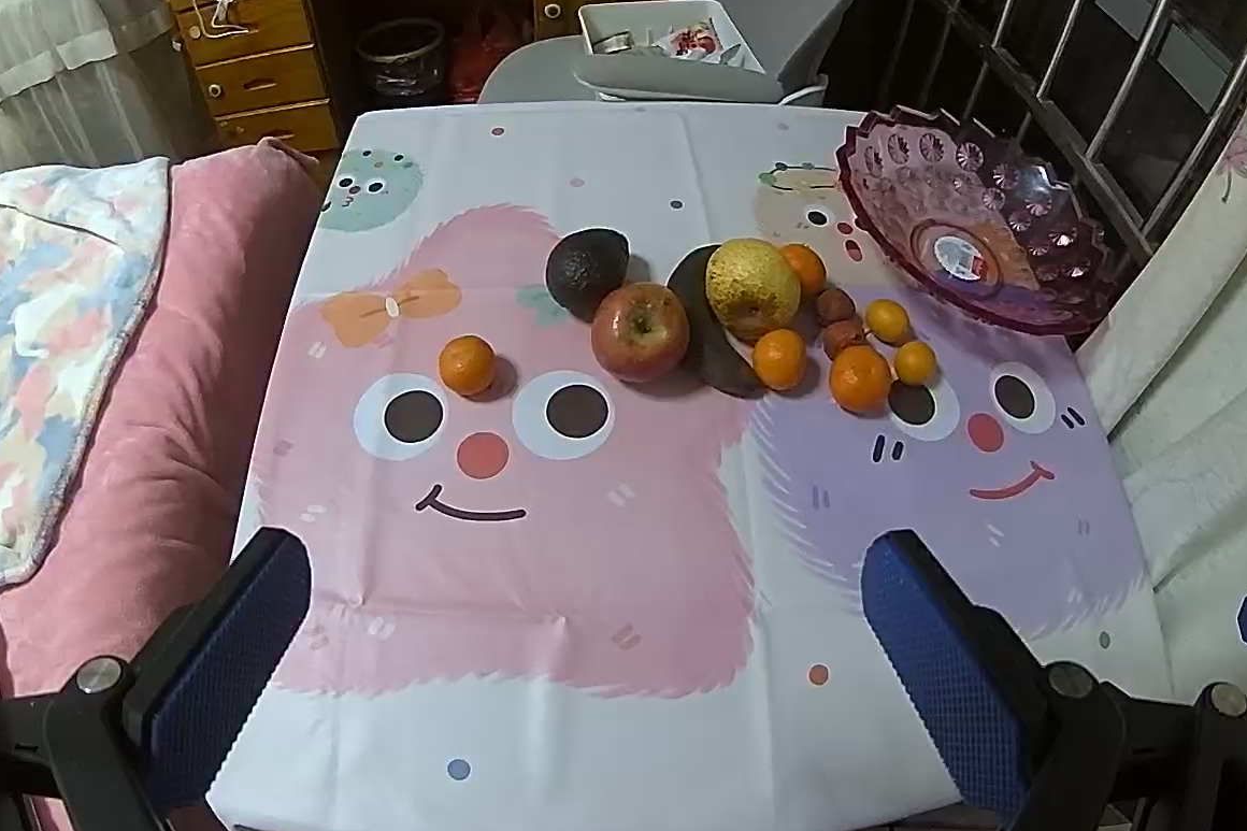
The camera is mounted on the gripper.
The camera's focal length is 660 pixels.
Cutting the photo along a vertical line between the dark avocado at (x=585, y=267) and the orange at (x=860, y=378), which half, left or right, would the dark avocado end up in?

left

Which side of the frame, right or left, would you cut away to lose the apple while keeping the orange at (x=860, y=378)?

left

